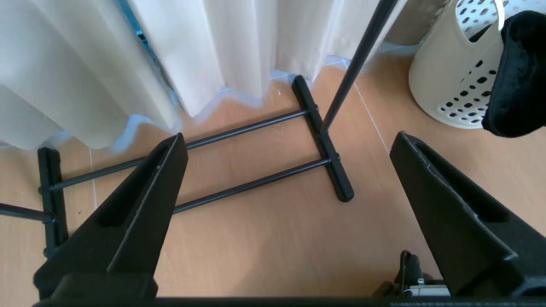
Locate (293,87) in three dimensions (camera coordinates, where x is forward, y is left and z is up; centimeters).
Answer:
(90.2, -7.7, 21.5)

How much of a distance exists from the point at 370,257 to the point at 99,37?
0.787 metres

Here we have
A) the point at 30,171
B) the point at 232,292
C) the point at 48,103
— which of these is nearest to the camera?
the point at 48,103

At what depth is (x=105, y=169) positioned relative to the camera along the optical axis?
2.575ft

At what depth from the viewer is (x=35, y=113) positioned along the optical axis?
0.695 meters

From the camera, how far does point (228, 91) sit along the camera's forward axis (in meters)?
0.898

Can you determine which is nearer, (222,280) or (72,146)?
(222,280)

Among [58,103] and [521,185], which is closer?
[58,103]

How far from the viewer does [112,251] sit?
122mm

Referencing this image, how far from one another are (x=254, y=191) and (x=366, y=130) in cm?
39.2

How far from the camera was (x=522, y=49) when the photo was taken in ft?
1.750

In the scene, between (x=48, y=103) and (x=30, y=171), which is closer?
(x=48, y=103)

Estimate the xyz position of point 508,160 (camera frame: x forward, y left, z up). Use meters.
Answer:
(0.842, -0.732, -0.021)

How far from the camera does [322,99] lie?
902mm

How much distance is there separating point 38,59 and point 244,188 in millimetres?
520

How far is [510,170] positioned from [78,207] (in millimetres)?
1252

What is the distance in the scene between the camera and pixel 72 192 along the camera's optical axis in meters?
0.777

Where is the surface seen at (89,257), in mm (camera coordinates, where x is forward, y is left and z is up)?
(119, 77, -44)

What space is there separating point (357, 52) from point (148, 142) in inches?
25.04

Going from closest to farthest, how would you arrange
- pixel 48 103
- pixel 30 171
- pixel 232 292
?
pixel 48 103
pixel 232 292
pixel 30 171

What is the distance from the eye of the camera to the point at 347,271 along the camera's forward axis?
0.719m

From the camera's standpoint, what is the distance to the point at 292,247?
2.417 feet

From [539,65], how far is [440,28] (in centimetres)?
24.7
